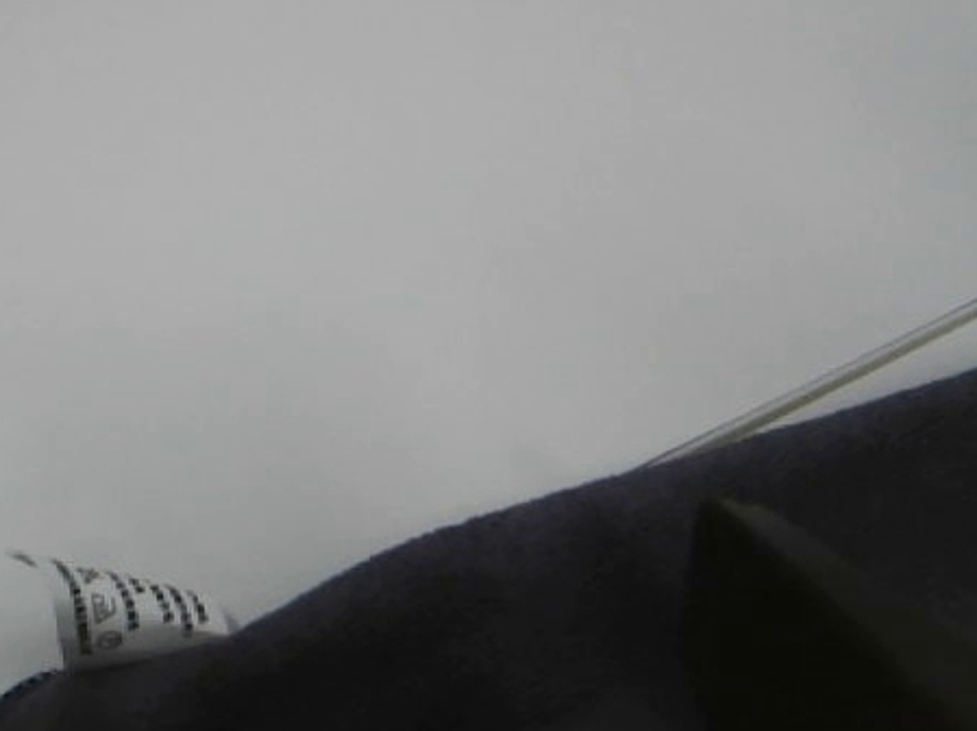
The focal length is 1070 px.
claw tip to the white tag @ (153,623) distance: 77 mm
